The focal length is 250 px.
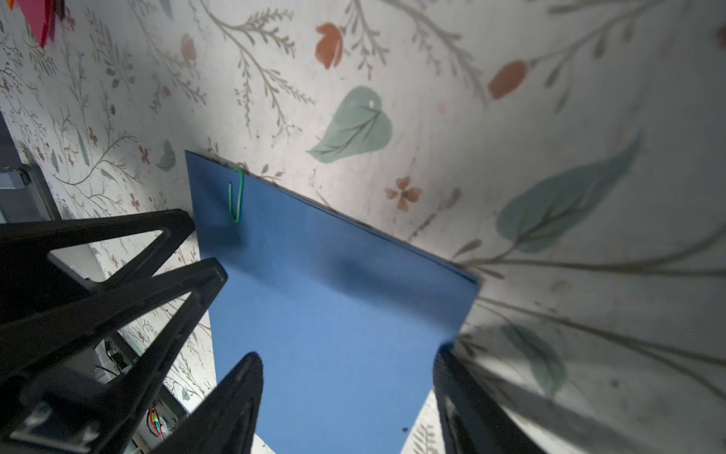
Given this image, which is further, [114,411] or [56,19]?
[56,19]

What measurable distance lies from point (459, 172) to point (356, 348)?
8.6cm

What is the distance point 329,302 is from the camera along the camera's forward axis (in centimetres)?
11.7

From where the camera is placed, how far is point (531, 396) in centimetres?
8.1

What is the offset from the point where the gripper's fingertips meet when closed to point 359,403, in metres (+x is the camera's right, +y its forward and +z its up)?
(0.003, 0.033, -0.034)

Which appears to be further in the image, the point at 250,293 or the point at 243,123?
the point at 250,293

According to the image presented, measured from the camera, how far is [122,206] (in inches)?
8.54

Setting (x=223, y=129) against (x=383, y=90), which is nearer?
(x=383, y=90)

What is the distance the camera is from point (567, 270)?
6.5cm

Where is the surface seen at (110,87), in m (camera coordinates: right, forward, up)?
(-0.154, 0.163, 0.081)

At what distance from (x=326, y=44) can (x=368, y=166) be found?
0.124 ft

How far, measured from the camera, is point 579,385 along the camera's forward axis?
0.072 metres

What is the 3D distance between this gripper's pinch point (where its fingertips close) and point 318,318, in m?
0.035

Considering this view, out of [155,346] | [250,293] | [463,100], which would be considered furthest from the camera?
[250,293]

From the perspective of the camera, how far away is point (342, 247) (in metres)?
0.103

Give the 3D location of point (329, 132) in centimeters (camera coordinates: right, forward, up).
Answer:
(-0.8, 9.0, 3.0)

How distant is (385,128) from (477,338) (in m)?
0.071

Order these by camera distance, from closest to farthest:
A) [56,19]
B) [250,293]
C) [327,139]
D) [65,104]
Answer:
[327,139] → [250,293] → [56,19] → [65,104]

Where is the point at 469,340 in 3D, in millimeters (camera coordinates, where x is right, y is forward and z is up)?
(40, 86, -37)

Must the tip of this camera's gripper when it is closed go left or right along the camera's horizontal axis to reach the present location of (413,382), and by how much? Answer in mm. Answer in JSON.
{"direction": "right", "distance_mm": 25}

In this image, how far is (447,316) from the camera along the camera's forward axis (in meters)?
0.088

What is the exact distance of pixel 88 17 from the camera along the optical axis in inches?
5.92

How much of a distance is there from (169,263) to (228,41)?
0.168m

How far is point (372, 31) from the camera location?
7.2 cm

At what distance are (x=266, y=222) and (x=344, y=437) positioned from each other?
0.404 feet

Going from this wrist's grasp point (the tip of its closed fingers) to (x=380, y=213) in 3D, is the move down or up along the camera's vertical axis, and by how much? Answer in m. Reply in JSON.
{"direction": "up", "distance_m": 0.054}

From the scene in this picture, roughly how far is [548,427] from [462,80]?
102 millimetres
